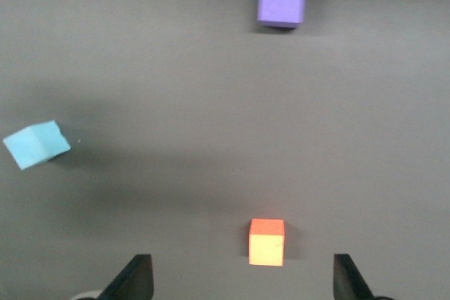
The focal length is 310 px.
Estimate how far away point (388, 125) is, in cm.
54.8
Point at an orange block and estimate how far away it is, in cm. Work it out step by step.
Position in the image: (266, 242)
Edge pixels: (266, 219), (266, 266)
Span in the image = 266 - 219 = 47 px
Physical span ≈ 8.6 cm
Depth = focal length · physical span / span in the image = 310 · 8.6 / 47 = 56.7 cm
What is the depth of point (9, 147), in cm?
53.9
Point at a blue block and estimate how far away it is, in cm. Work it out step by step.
Position in the image: (36, 144)
Edge pixels: (28, 126), (45, 161)
Span in the image = √((45 - 28)² + (161 - 126)²) = 39 px
Physical span ≈ 6.7 cm
Depth = focal length · physical span / span in the image = 310 · 6.7 / 39 = 53.3 cm
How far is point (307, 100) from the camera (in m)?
0.545
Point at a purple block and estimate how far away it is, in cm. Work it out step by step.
Position in the image: (281, 1)
Edge pixels: (257, 1), (304, 4)
Span in the image = √((304 - 257)² + (4 - 1)²) = 47 px
Physical span ≈ 6.8 cm
Depth = focal length · physical span / span in the image = 310 · 6.8 / 47 = 44.9 cm
